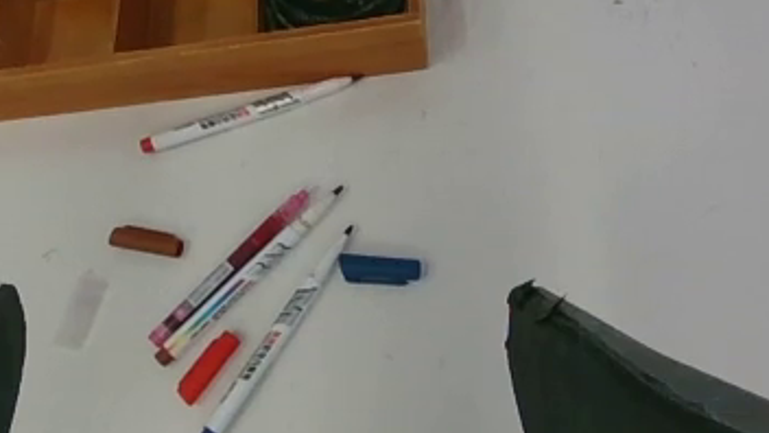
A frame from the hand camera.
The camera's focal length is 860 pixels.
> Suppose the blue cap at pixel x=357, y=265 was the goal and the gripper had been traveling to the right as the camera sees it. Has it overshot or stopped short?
Stopped short.
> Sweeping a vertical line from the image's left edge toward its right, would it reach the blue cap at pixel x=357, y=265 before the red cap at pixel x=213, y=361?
No.
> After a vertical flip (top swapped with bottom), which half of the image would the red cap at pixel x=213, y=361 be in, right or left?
Left.
